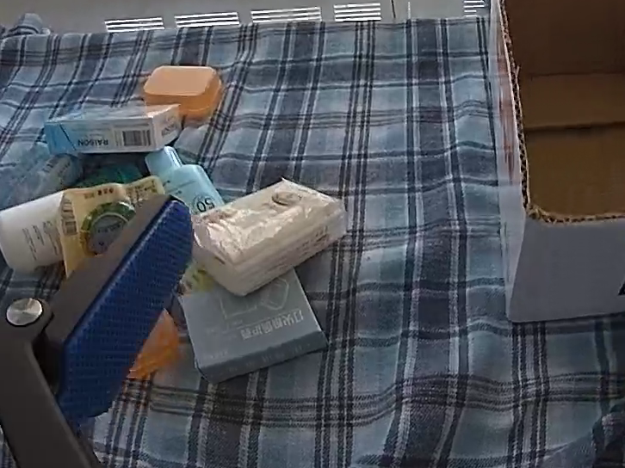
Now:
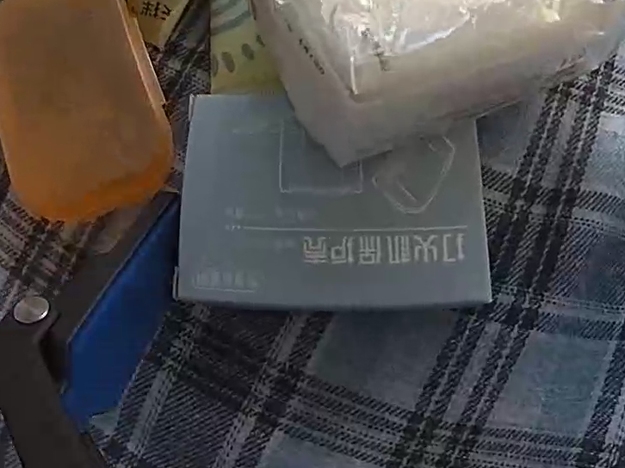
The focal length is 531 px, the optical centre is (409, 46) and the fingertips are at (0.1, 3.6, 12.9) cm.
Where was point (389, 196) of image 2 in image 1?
[267, 305]
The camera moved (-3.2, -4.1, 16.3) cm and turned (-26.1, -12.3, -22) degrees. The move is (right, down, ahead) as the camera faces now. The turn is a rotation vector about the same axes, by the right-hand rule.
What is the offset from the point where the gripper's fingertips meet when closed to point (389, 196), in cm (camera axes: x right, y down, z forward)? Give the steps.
In image 1: (267, 305)
Lens distortion: too large to triangulate
Depth by eye ≈ 10.1 cm
Right of the camera = (x − centre x) × depth ÷ focal length = (389 − 409) × 10.1 ÷ 531 = -0.4 cm
Down from the camera = (y − centre y) × depth ÷ focal length = (196 − 46) × 10.1 ÷ 531 = 2.9 cm
From the fingertips = (right, down, depth) − fingertips = (-0.4, 2.9, 10.1) − (0.1, 3.6, 12.9) = (-0.5, -0.7, -2.8) cm
Between the fingers? maybe
